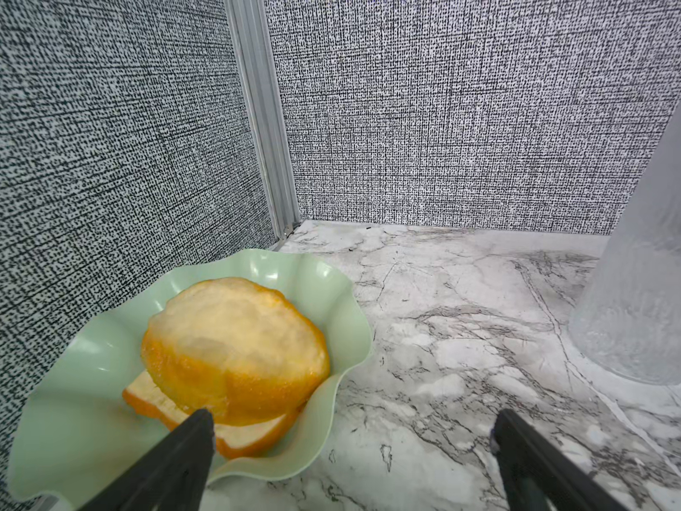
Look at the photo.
Q1. What's the length of the vector from the wavy green plate at (328, 283) to the spot at (531, 238), in centimeters?
A1. 31.3

Q2. Between the wavy green plate at (328, 283) and the spot at (350, 121), what's closest to the camera?
A2. wavy green plate at (328, 283)

Q3. depth from camera for the spot at (447, 316)
Use centimeters.
A3. 29.0

Q4. distance from camera to the spot at (531, 238), in centimeters?
A4. 39.6

Q5. How far does the spot at (354, 44) lie from the point of view of this shot, in centimeters?
A5. 41.2

